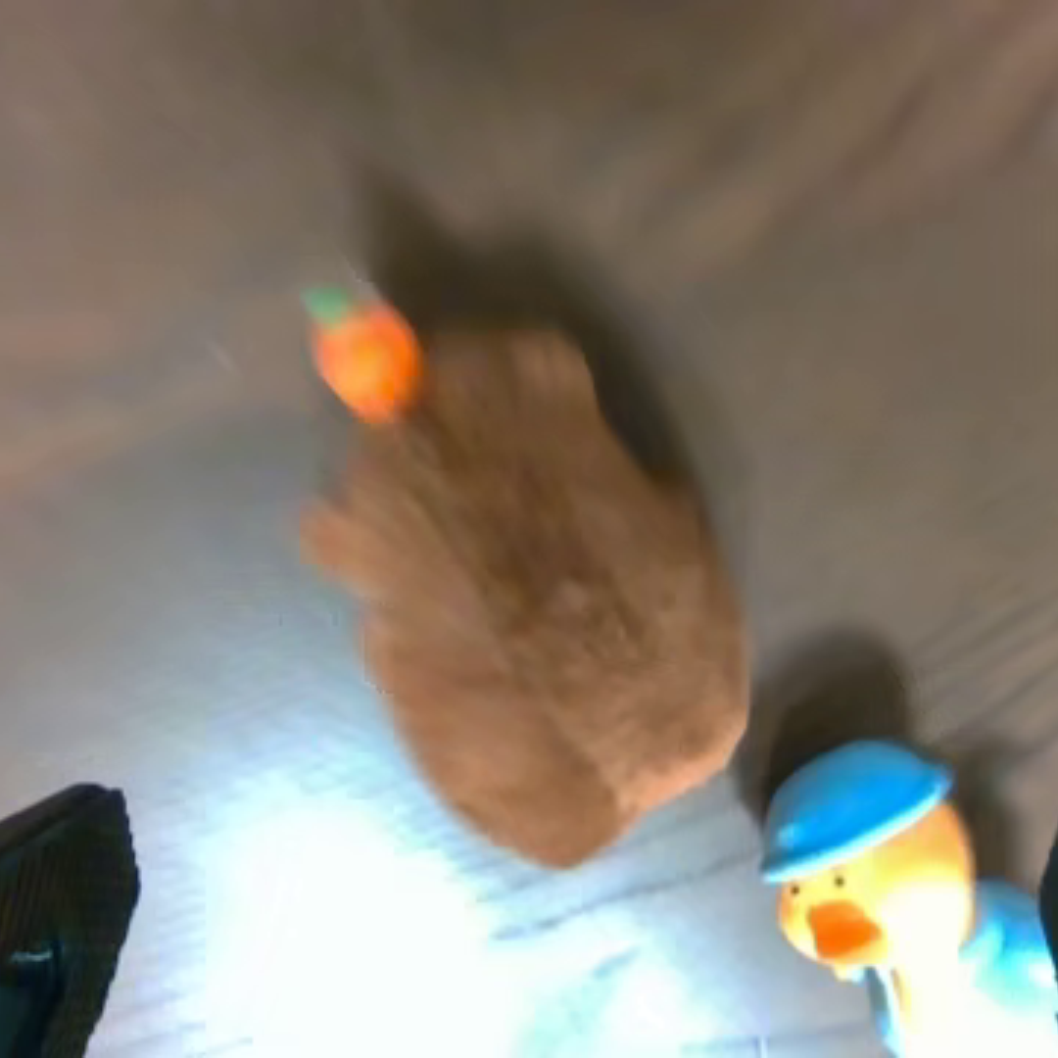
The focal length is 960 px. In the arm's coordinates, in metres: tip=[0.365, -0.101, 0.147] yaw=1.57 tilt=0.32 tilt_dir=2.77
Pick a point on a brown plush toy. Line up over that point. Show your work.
Brown plush toy: pixel (527, 559)
Going straight down, the gripper lands at: (522, 663)
Error right in the image ≈ 0.002 m
Error up in the image ≈ 0.018 m
Image right, in the arm's axes = (cos(yaw), sin(yaw)) = (cos(1.57), sin(1.57)) = (0.001, 1.000)
Image up, in the arm's axes = (-sin(yaw), cos(yaw)) = (-1.000, 0.001)
Move = error right × image right + error up × image up = 0.002 × (0.001, 1.000) + 0.018 × (-1.000, 0.001) = (-0.018, 0.002) m
New position = tip + move = (0.365, -0.101) + (-0.018, 0.002) = (0.347, -0.099) m
Distance to move = √((-0.018)² + 0.002²) = 0.018 m
Already lined up (within 0.02 m)? 0.018 < 0.02, so yes
